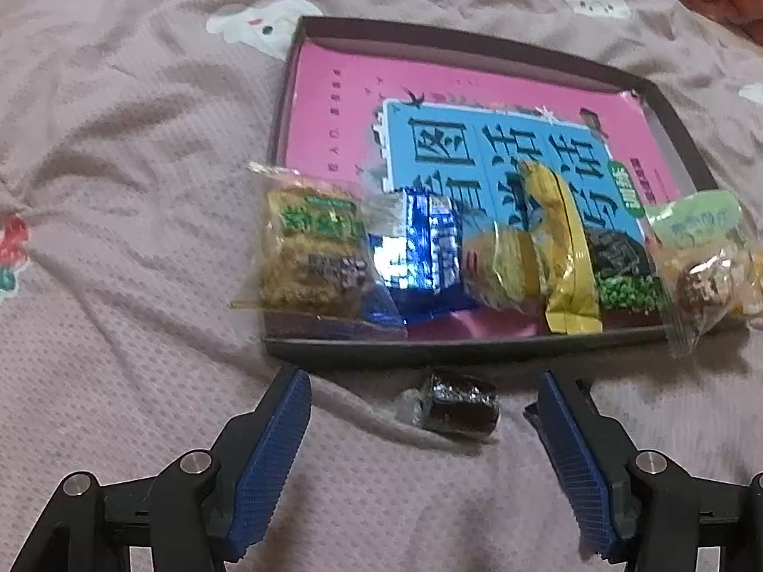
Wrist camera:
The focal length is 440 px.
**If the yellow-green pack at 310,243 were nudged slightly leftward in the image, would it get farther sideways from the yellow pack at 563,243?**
yes

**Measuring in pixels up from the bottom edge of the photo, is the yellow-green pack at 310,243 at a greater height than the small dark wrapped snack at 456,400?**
yes

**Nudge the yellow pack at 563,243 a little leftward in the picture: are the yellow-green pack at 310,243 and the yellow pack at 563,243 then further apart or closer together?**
closer together

